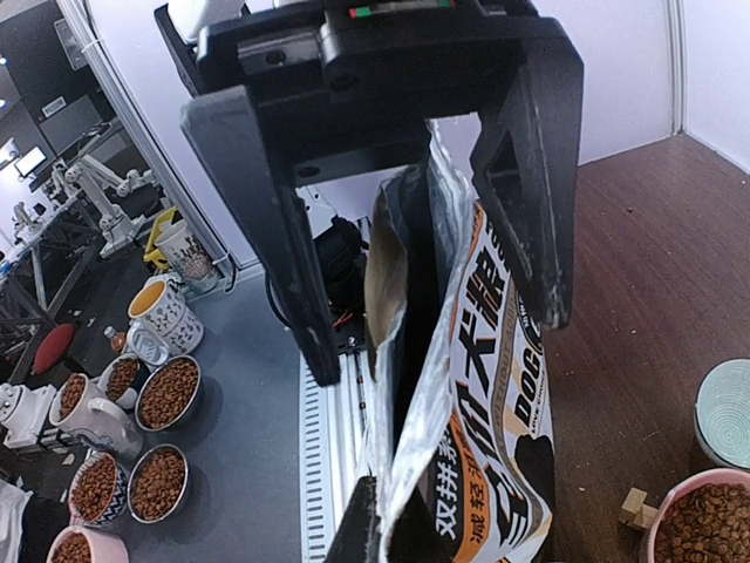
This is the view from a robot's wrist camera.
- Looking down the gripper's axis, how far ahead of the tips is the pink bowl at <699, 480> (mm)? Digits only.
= 76
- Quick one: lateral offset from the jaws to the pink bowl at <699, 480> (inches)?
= right by 10.1
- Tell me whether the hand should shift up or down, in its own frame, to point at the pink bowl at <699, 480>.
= down
